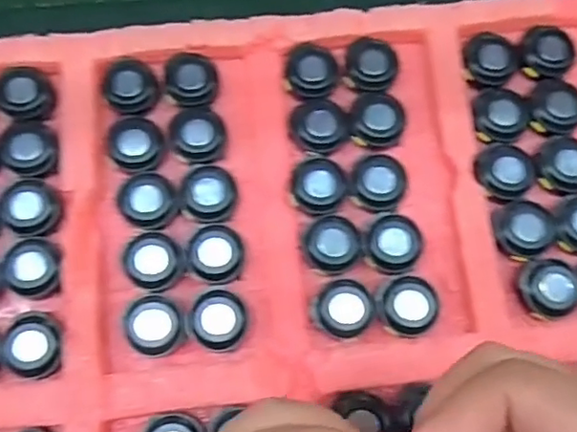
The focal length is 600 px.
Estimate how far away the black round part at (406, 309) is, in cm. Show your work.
Edge pixels: (409, 276), (409, 335)
Real size ≈ 2.8 cm
Size in pixels = 335 - 276 = 59 px
Depth = focal length × real size / size in pixels = 600 × 2.8 / 59 = 28.5 cm
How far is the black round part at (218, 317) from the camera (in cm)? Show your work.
Edge pixels: (218, 290), (218, 351)
Real size ≈ 2.9 cm
Size in pixels = 351 - 290 = 61 px
Depth = focal length × real size / size in pixels = 600 × 2.9 / 61 = 28.5 cm
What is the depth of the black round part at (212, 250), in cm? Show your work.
Edge pixels: (216, 225), (216, 283)
Real size ≈ 2.9 cm
Size in pixels = 283 - 225 = 58 px
Depth = focal length × real size / size in pixels = 600 × 2.9 / 58 = 30.0 cm
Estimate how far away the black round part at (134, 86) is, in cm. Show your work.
Edge pixels: (102, 86), (159, 86)
Real size ≈ 2.9 cm
Size in pixels = 159 - 102 = 57 px
Depth = focal length × real size / size in pixels = 600 × 2.9 / 57 = 30.5 cm
